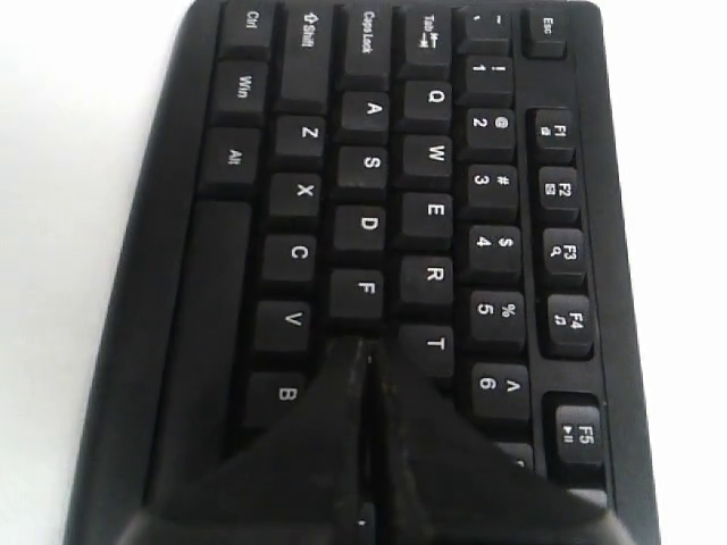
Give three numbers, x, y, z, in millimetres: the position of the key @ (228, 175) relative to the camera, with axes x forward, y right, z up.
162, -39, 21
